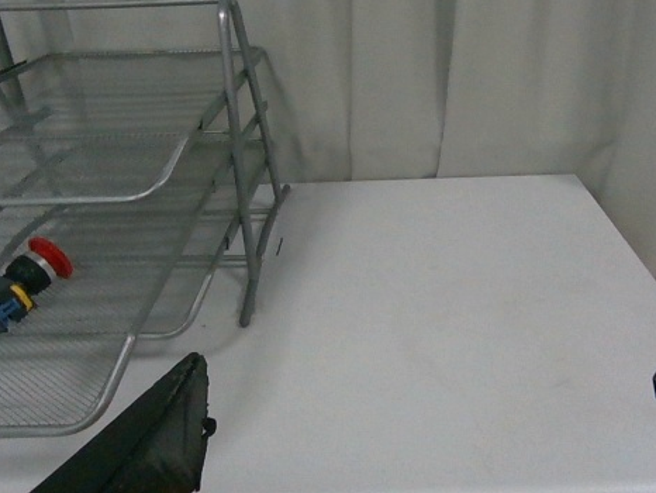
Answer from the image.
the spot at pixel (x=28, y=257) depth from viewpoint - 41.1cm.
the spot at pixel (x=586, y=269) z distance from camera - 55.9cm.
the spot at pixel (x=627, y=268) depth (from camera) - 55.7cm.
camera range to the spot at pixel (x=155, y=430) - 8.2cm.
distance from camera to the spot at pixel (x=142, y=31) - 65.6cm.
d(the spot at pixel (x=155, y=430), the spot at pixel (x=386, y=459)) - 33.7cm.
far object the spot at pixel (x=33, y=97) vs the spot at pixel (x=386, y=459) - The spot at pixel (x=33, y=97).
